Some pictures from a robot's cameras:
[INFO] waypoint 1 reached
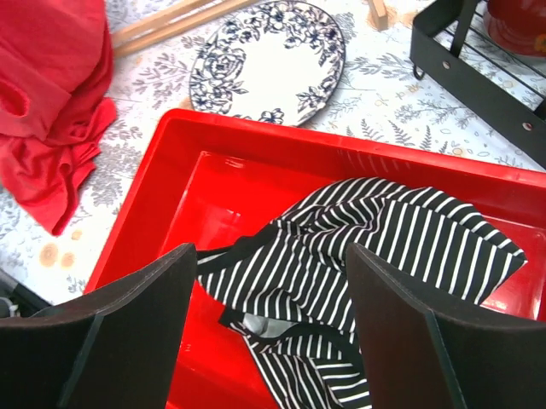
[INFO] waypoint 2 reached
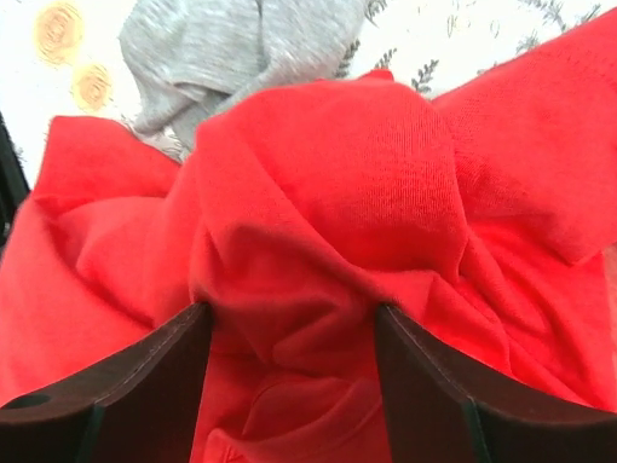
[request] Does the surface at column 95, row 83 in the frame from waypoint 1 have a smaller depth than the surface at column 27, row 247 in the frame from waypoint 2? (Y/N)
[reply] N
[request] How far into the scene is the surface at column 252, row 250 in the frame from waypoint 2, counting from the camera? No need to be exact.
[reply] 13cm
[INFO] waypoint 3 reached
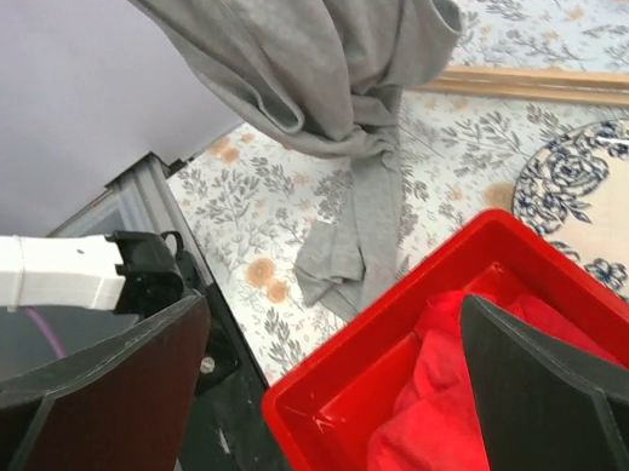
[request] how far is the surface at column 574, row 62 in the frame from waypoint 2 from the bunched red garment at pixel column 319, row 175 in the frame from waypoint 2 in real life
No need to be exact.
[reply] 8cm
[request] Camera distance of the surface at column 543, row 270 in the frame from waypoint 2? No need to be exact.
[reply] 18cm
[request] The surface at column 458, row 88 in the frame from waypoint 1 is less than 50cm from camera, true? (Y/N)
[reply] Y
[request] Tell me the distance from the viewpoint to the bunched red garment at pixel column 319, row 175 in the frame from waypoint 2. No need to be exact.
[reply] 13cm
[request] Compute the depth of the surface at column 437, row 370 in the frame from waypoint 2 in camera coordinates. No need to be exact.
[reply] 9cm
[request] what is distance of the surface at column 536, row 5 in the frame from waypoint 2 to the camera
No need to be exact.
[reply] 21cm
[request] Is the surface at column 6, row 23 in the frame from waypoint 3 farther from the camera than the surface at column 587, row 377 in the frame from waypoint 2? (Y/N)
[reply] Y
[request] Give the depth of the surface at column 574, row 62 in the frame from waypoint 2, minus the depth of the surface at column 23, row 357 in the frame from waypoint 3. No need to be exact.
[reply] -55cm
